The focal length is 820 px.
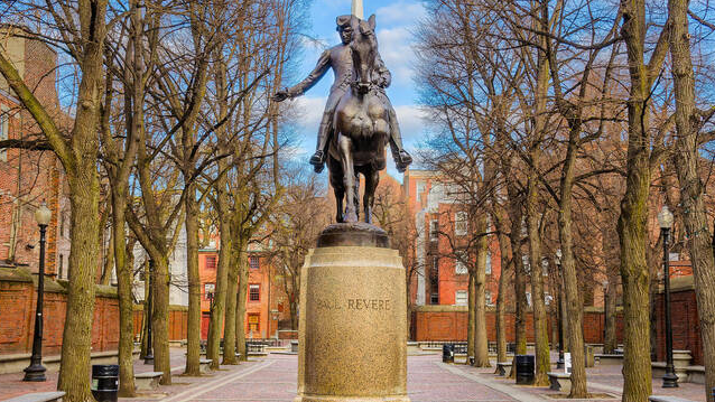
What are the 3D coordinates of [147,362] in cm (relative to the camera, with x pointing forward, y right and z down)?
(3338, -857, 658)

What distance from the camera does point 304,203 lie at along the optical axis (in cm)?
4338

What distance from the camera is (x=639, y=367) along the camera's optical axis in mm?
15265

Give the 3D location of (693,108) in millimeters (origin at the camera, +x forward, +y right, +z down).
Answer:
(12514, 5106, -1415)

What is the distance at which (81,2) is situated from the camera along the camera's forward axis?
1518cm

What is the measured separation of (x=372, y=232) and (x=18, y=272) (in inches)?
846

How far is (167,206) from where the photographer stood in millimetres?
39415

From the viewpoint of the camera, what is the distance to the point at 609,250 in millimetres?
36648

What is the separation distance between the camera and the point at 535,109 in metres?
17.4

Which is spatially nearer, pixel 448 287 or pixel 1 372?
pixel 1 372

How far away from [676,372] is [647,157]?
1514 centimetres

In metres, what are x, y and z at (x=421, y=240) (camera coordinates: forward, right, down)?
(70.26, 5.52, 3.36)

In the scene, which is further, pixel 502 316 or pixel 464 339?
pixel 464 339

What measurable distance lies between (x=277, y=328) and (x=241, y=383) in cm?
5415

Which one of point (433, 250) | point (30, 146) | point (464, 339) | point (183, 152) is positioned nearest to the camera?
point (30, 146)

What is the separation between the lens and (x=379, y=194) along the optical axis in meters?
66.7

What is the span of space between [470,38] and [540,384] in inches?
403

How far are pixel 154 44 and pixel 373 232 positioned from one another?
10732mm

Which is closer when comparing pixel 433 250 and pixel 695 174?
pixel 695 174

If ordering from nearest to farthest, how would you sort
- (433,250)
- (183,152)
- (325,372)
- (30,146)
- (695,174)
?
1. (325,372)
2. (695,174)
3. (30,146)
4. (183,152)
5. (433,250)

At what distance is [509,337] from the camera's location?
63.8 metres

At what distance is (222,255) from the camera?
94.1 ft

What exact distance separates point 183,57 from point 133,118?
168cm
